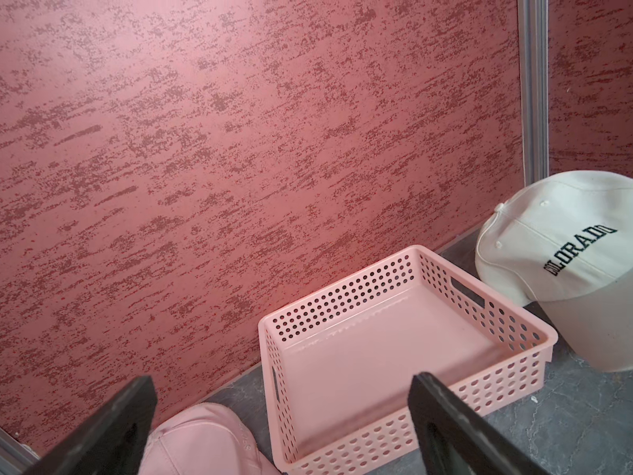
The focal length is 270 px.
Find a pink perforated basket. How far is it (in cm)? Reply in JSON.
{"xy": [336, 296], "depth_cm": 51.9}
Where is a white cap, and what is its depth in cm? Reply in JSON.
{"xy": [563, 254], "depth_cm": 29.5}
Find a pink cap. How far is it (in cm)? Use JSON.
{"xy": [201, 439], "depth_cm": 34.0}
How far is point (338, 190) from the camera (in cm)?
52.0
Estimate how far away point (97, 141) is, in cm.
37.9
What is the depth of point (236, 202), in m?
0.464
